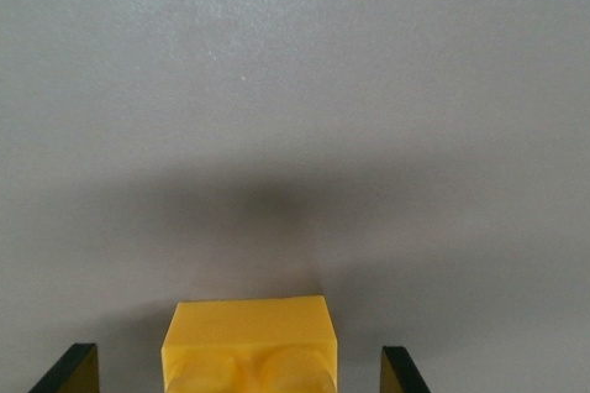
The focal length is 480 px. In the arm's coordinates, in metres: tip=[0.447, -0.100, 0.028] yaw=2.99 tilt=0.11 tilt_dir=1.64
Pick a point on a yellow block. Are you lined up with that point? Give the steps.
Yellow block: at (252, 360)
Going straight down, the gripper lands at: (241, 351)
Error right in the image ≈ 0.004 m
Error up in the image ≈ -0.002 m
Image right, in the arm's axes = (cos(yaw), sin(yaw)) = (cos(2.99), sin(2.99)) = (-0.989, 0.151)
Image up, in the arm's axes = (-sin(yaw), cos(yaw)) = (-0.151, -0.989)
Move = error right * image right + error up * image up = 0.004 * (-0.989, 0.151) + (-0.002) * (-0.151, -0.989) = (-0.004, 0.003) m
New position = tip + move = (0.447, -0.100) + (-0.004, 0.003) = (0.443, -0.097) m
Length of the move = sqrt((-0.004)^2 + 0.003^2) = 0.005 m
Lined up (within 0.02 m)? 0.005 < 0.02, so yes
